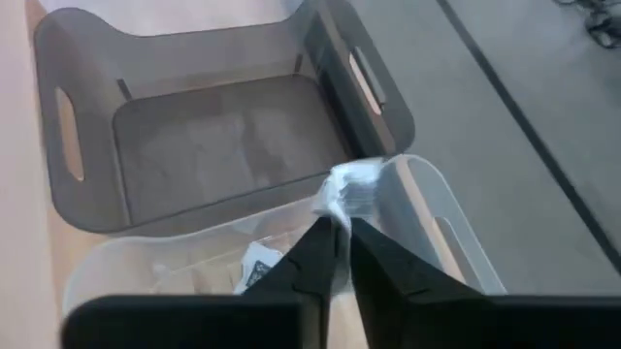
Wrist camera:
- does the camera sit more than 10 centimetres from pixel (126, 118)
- Yes.
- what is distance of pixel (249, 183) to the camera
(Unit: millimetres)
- ~239 millimetres.
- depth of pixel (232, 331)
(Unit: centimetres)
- ~3.6 centimetres.
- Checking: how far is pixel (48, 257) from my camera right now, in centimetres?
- ~19.5 centimetres.
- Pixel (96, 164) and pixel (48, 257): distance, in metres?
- ~0.068 metres.
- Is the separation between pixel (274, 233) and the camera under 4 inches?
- No.
